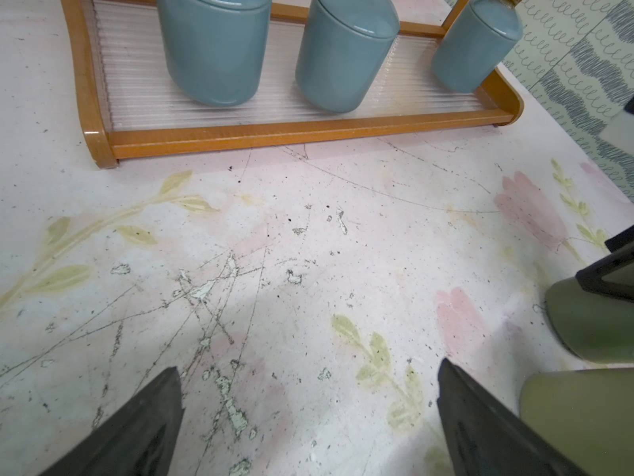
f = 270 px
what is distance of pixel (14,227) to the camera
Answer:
15.5 cm
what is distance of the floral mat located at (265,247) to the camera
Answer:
20.3 cm
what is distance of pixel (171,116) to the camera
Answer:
20.9 cm
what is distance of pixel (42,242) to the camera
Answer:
15.7 cm
